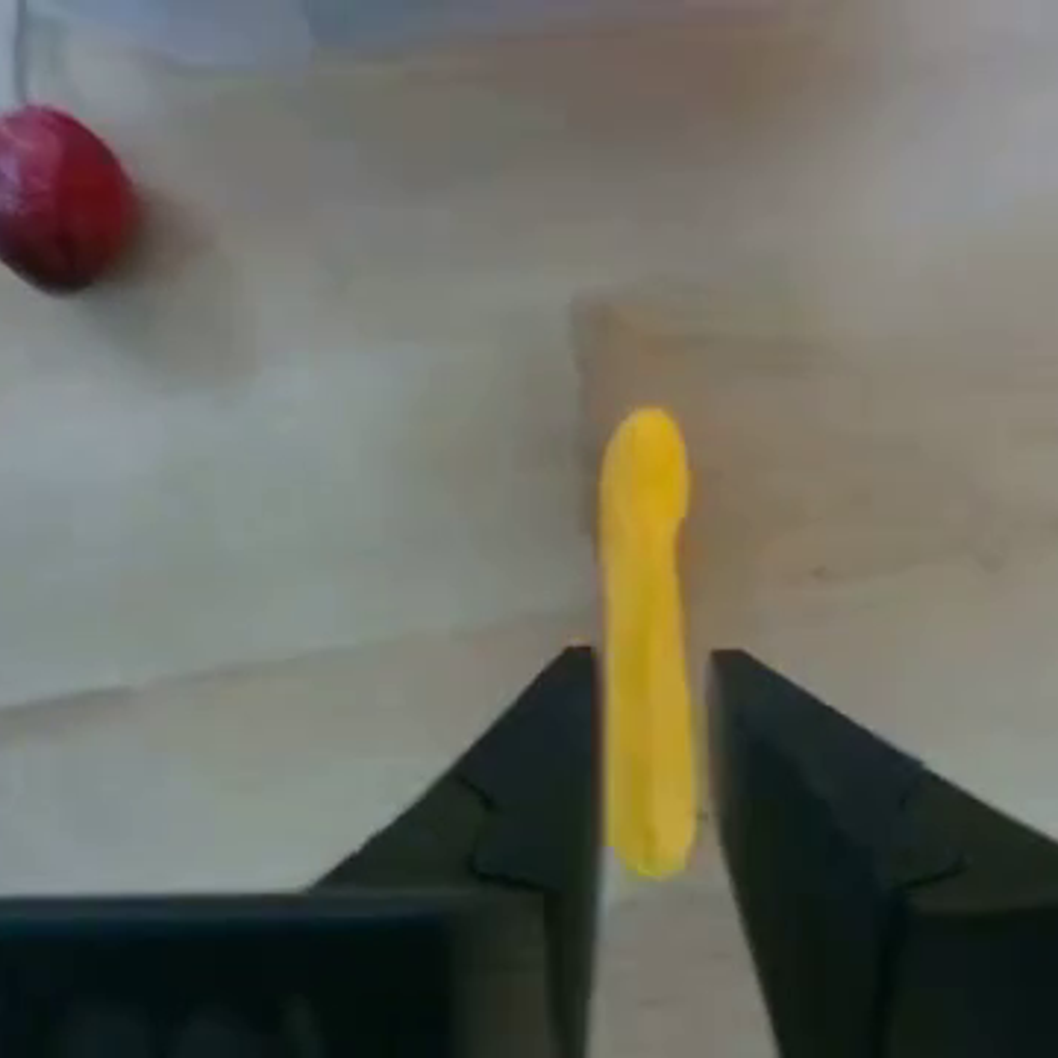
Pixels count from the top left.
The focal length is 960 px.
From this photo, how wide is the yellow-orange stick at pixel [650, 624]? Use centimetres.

About 1.1 centimetres

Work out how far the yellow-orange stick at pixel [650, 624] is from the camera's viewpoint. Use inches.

About 5.2 inches

